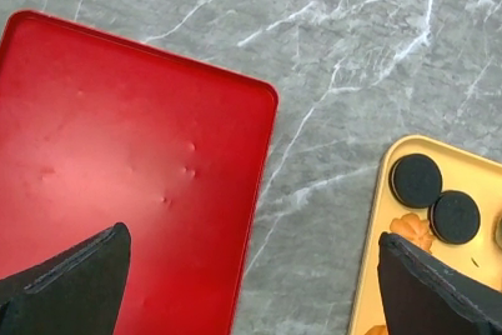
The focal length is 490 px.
If the yellow tray near 486,171 gets towed away from the middle of the image, which side goes last, left or right?
left
Viewed in portrait after an anticlockwise quarter-turn, does the yellow tray near 486,171 lie toward the top or bottom?
top
